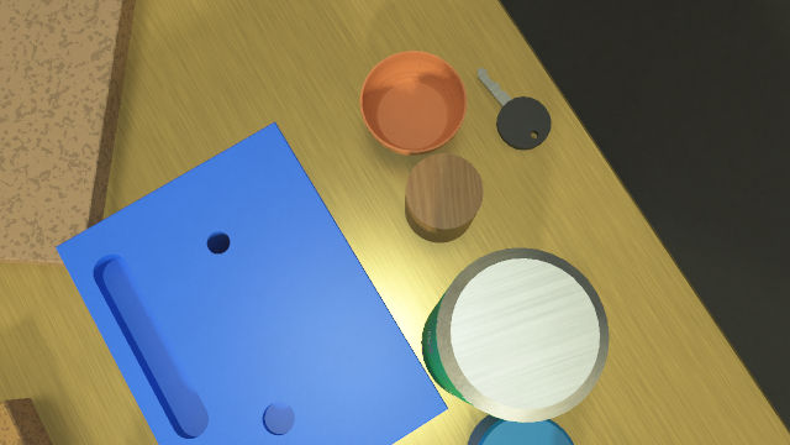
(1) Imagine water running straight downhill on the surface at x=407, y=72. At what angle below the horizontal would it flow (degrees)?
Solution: 62 deg
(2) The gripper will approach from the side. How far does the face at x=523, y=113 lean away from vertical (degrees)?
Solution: 90 deg
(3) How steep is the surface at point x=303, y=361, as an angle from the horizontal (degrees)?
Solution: 0 deg
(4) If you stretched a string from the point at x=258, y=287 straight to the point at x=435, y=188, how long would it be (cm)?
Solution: 9.0 centimetres
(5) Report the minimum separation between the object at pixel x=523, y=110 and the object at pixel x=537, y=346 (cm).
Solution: 7.4 centimetres
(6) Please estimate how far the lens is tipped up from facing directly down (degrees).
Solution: 11 deg
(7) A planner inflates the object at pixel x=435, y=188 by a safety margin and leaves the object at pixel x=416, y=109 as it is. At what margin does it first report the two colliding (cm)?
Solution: 0.7 centimetres
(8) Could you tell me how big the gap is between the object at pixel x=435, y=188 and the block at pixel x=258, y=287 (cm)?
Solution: 3.2 centimetres
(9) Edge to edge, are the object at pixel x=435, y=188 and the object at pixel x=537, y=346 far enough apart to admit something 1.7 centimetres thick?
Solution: yes
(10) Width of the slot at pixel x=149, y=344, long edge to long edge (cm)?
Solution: 1.5 centimetres
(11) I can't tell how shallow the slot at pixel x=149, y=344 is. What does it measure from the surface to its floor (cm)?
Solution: 1.0 centimetres
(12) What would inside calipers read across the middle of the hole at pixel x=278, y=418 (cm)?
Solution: 1.3 centimetres
